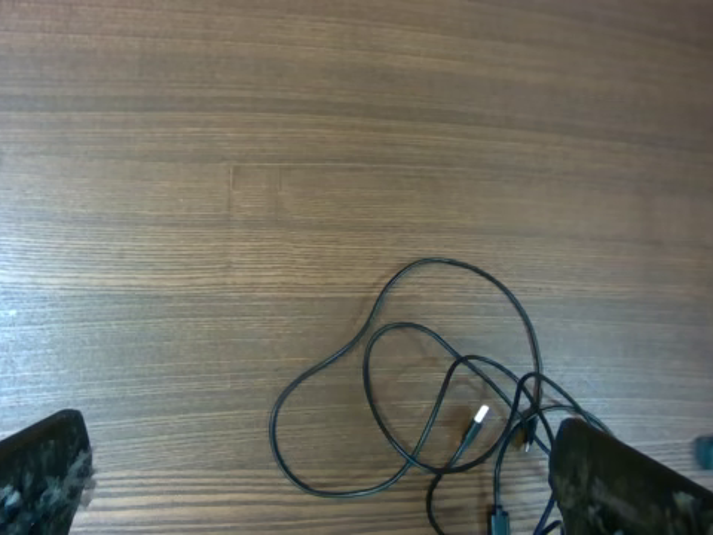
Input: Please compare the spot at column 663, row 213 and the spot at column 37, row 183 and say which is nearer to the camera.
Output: The spot at column 37, row 183
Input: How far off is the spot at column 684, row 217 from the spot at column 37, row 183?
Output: About 55.8 centimeters
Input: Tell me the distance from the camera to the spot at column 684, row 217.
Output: About 47.3 centimeters
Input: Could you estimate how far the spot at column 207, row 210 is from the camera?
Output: About 35.9 centimeters
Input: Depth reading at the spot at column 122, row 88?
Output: About 36.4 centimeters
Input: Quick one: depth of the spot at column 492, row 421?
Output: About 37.6 centimeters
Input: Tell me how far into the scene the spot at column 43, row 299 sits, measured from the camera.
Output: About 31.5 centimeters
